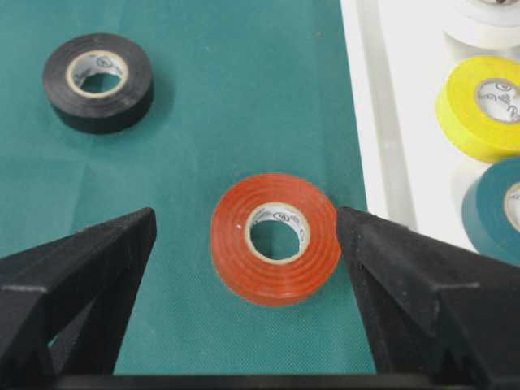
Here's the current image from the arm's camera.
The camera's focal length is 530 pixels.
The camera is 28.3 centimeters above the table.
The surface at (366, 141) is 4.1 centimeters above the table.
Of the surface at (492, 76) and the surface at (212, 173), the surface at (212, 173) is lower.
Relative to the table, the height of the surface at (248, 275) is 1.7 centimeters.
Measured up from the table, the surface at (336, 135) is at 0.0 centimeters.
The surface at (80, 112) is 1.8 centimeters above the table.
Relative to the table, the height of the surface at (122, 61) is 1.7 centimeters.
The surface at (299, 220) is 1.5 centimeters above the table.
